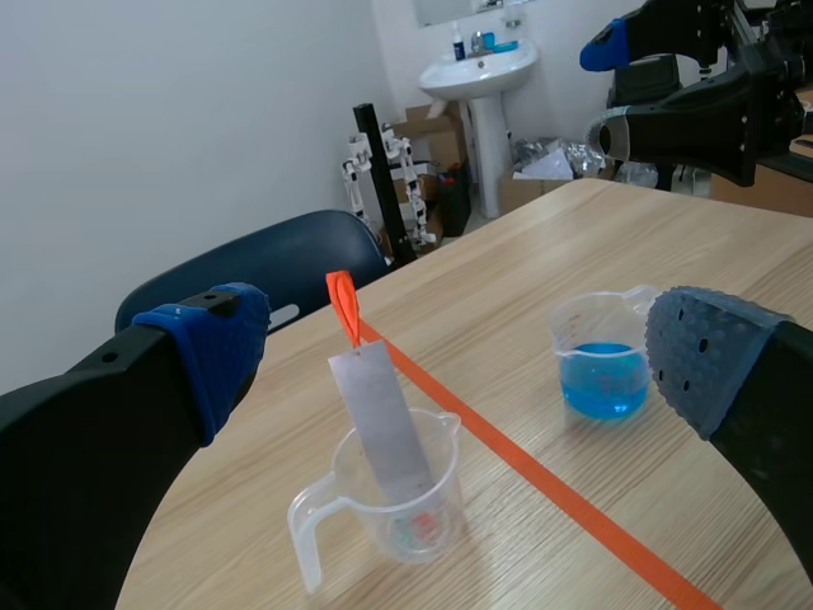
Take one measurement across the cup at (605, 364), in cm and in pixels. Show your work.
Actual span ≈ 11.4 cm
Endpoints: (605, 292), (605, 418)
Span in pixels = 418 - 292 = 126 px
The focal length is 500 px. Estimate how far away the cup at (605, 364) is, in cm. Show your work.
Distance = focal length · actual span / span in pixels = 500 · 11.4 / 126 = 45.2 cm
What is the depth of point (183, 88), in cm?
126.4
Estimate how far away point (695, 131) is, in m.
0.241
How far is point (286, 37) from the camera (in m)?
1.617
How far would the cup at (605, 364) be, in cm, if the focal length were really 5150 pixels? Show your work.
Distance = focal length · actual span / span in pixels = 5150 · 11.4 / 126 = 466.0 cm
